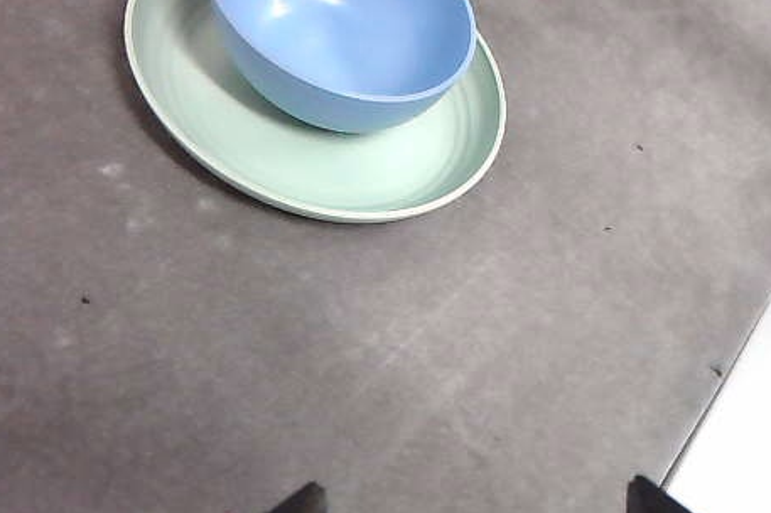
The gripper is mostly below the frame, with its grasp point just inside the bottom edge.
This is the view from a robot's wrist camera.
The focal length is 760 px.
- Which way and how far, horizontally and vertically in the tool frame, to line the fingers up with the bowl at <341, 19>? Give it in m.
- 0.082 m to the left, then 0.077 m up.
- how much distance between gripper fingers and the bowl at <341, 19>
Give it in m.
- 0.392 m.
